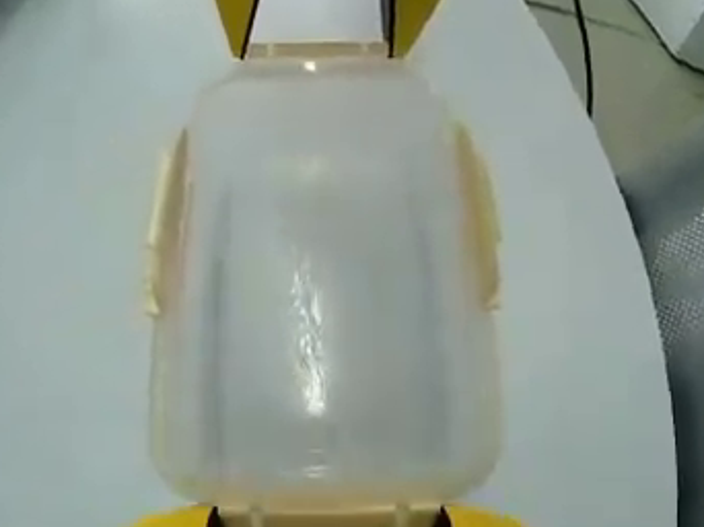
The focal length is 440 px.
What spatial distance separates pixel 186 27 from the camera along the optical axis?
29.6cm

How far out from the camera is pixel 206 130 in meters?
0.233

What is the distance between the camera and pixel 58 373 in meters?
0.186

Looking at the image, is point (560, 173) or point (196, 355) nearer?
point (196, 355)

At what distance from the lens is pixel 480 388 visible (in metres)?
0.196

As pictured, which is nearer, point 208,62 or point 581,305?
point 581,305

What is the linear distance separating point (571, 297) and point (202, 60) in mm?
286

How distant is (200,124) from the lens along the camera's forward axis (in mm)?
240

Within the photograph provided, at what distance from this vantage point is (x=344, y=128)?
226 mm

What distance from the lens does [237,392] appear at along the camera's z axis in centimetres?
17.4

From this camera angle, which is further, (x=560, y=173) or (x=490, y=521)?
(x=560, y=173)

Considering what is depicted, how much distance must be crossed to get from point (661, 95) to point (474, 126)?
6.612 ft

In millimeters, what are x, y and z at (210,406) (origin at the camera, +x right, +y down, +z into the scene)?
(-62, 62, 176)

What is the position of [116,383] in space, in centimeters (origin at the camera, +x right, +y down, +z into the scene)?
(-11.6, 5.7, 18.6)

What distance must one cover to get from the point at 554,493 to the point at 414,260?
5.34 inches

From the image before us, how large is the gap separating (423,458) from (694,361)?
0.636ft

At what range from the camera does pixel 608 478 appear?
0.179 meters

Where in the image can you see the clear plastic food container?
[324, 303]
